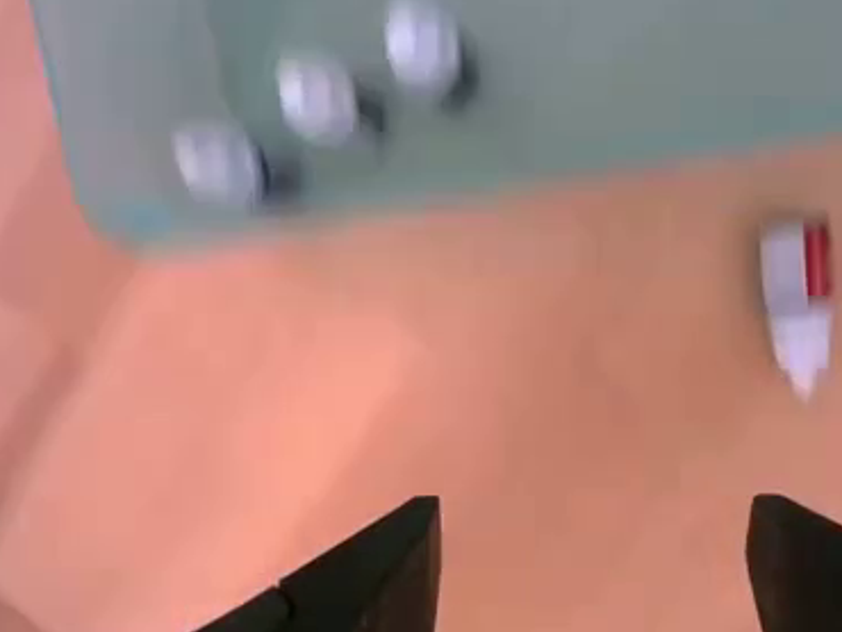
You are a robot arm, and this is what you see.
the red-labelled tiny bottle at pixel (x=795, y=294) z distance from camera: 20.2cm.
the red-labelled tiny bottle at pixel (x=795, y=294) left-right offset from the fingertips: Right by 7.0cm.
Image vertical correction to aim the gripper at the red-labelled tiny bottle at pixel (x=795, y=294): Up.
